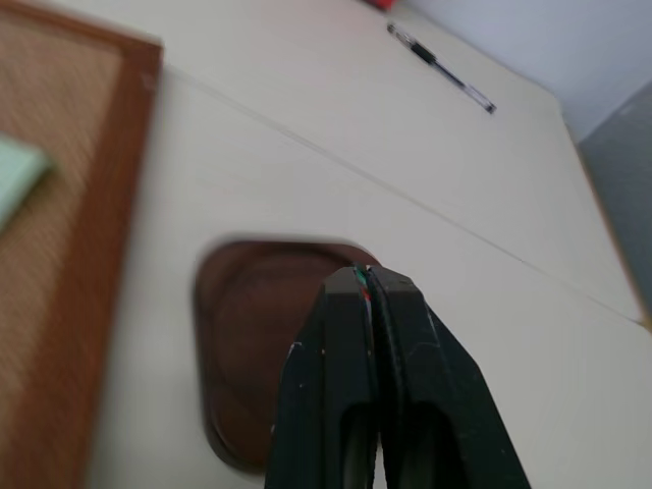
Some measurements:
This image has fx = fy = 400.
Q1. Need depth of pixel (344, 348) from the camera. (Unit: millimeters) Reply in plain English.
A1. The depth is 65 millimetres.

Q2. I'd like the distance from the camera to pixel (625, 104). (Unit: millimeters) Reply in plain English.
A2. It's about 532 millimetres away.

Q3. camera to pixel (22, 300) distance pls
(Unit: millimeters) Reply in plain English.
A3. Depth: 118 millimetres.

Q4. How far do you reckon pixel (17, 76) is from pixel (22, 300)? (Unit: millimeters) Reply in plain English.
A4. Around 108 millimetres.

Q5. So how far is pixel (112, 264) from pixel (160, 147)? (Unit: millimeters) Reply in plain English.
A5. 77 millimetres or so.

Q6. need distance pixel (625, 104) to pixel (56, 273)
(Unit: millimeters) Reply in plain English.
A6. Around 670 millimetres.

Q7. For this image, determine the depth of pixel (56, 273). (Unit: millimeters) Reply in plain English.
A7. It's about 126 millimetres away.

